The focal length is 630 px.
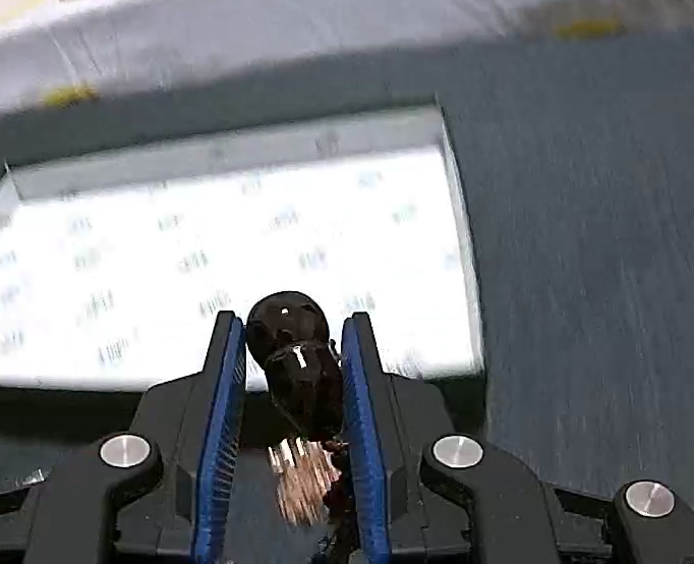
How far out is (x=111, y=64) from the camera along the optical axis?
2.072 ft

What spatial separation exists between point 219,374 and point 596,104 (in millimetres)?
410

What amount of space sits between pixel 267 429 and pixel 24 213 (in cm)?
29.4

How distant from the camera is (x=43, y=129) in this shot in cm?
59.1

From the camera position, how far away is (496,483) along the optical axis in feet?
0.25

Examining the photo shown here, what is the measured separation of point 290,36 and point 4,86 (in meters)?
0.38

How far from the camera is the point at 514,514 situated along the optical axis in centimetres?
7.0

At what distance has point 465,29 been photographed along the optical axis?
0.56 m

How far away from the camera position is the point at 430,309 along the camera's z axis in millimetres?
299

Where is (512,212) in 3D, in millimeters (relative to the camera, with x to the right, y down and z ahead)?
(95, -38, 349)

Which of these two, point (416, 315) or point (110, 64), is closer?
point (416, 315)

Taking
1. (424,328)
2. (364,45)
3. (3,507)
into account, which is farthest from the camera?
(364,45)

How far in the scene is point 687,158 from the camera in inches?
13.98

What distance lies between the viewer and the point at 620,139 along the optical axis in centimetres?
38.4

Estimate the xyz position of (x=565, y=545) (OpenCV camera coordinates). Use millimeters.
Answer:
(27, 33, 69)

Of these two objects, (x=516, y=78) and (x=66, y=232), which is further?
(x=516, y=78)

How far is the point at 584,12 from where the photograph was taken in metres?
0.54

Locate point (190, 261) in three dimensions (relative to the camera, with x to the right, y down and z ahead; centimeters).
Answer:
(-9.1, -1.1, 35.9)

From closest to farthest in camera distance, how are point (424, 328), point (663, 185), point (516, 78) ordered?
1. point (424, 328)
2. point (663, 185)
3. point (516, 78)

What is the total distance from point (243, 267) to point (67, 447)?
139mm

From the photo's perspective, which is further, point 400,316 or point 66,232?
point 66,232

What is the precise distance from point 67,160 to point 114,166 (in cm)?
3.9

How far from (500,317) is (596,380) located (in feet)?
0.19
